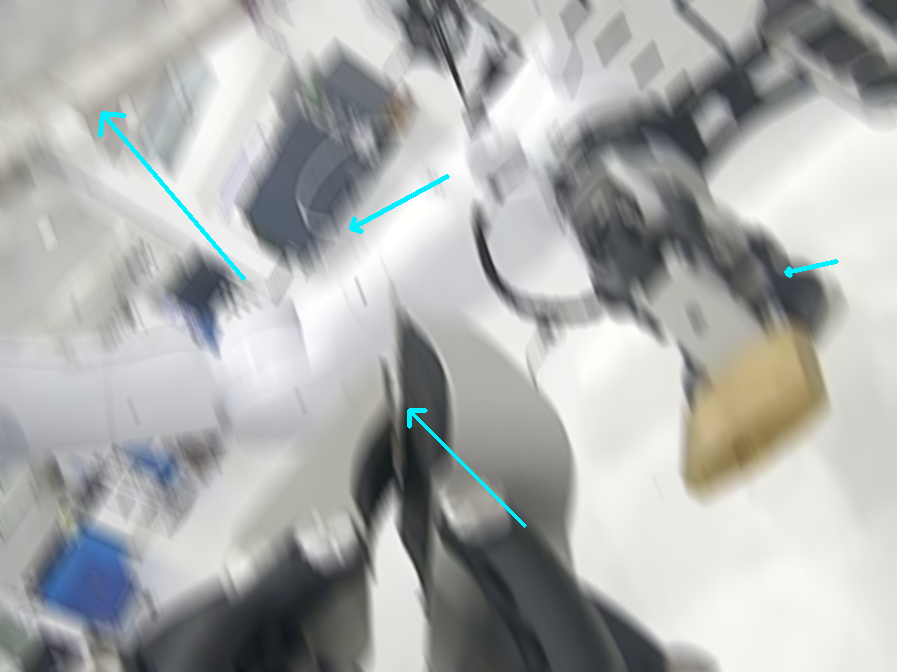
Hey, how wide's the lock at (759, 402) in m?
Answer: I'd say 0.027 m.
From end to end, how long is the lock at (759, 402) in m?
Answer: Estimated 0.047 m.
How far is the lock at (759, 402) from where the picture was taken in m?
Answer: 0.171 m or so.
